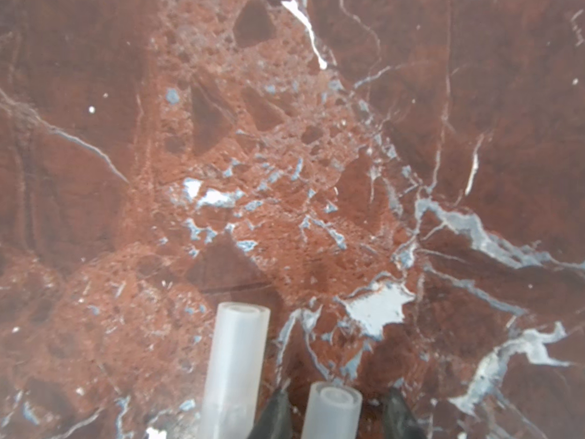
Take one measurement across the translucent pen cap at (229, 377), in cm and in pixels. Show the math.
True span ≈ 1.5 cm
Opposite edges: (207, 374), (259, 382)
Span in the image = sqrt((259 - 207)^2 + (382 - 374)^2) = 53 px
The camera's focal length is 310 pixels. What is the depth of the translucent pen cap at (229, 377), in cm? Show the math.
Distance from the camera = focal length * true span / span in the image = 310 * 1.5 / 53 = 8.8 cm
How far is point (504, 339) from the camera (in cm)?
10.2
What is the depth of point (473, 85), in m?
0.109
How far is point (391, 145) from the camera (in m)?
0.106
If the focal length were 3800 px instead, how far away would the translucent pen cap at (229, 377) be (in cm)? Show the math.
Distance from the camera = focal length * true span / span in the image = 3800 * 1.5 / 53 = 107.5 cm
